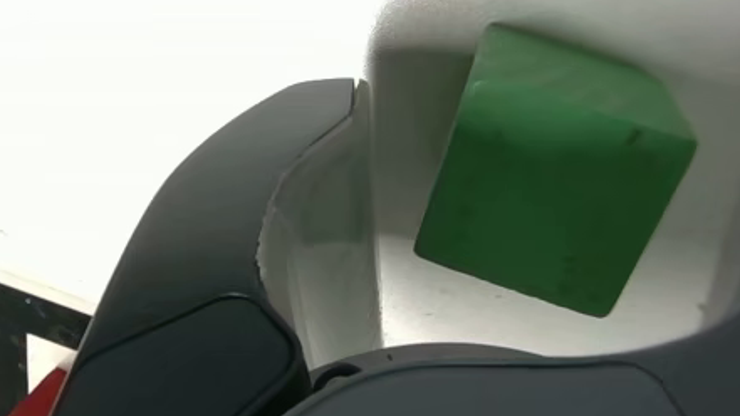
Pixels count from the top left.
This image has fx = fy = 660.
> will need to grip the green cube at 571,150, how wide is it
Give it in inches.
Close to 1.5 inches.
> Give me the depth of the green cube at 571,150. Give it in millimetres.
Maybe 113 millimetres.
